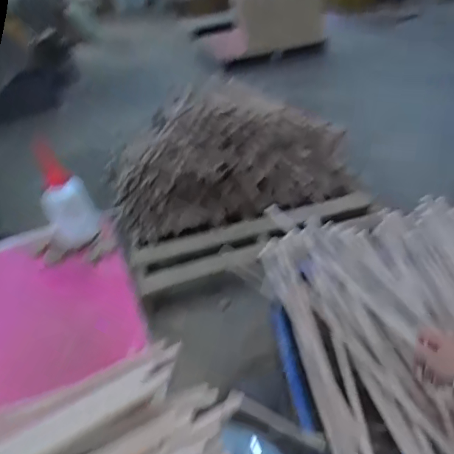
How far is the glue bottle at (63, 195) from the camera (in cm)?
70.8
